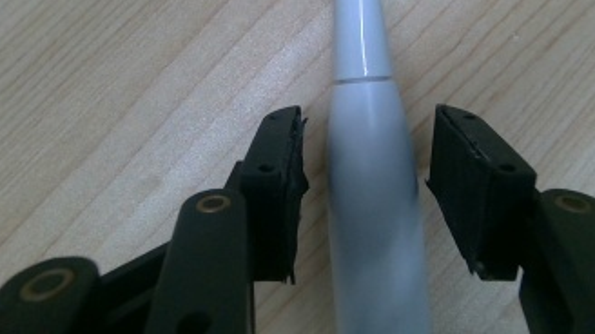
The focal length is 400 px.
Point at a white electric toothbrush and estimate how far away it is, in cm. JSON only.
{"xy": [369, 171], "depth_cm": 9.6}
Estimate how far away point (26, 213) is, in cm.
11.9
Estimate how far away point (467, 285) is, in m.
0.116
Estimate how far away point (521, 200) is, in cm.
6.9
